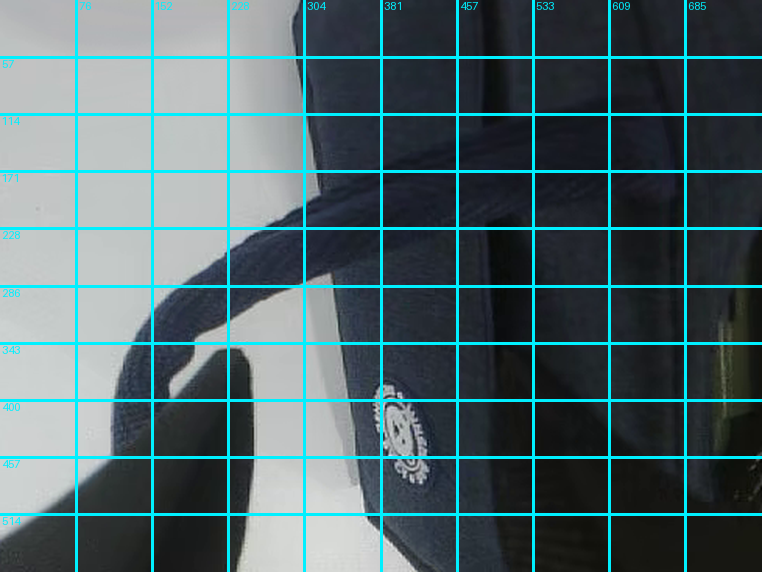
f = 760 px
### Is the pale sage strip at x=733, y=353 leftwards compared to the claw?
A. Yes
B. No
B. No

